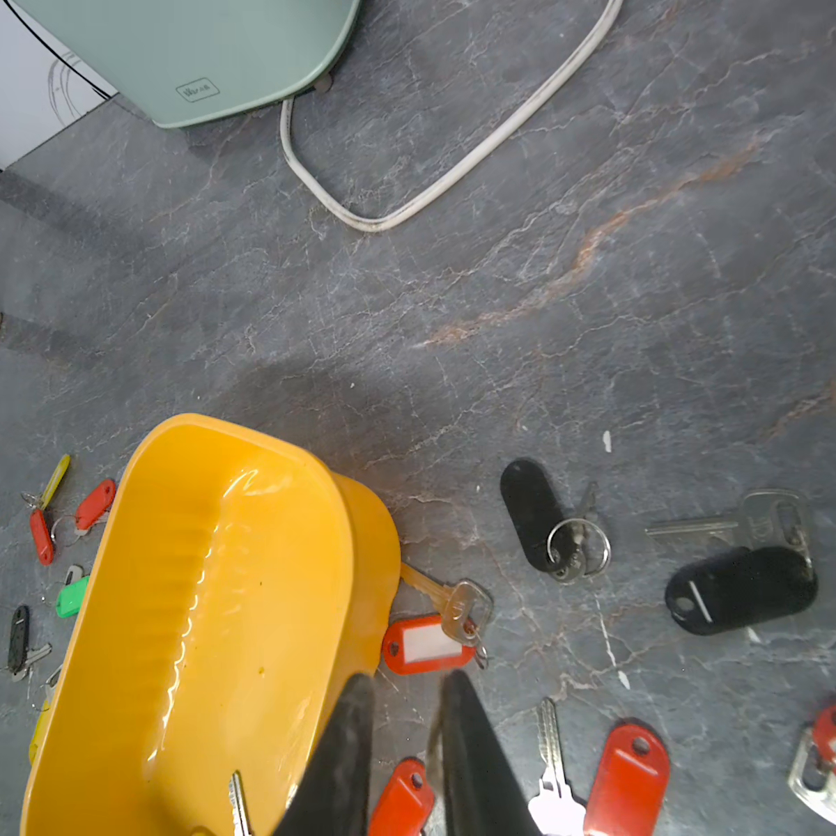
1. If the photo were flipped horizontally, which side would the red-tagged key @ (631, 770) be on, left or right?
Left
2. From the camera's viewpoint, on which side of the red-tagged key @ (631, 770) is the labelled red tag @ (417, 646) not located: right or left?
Right
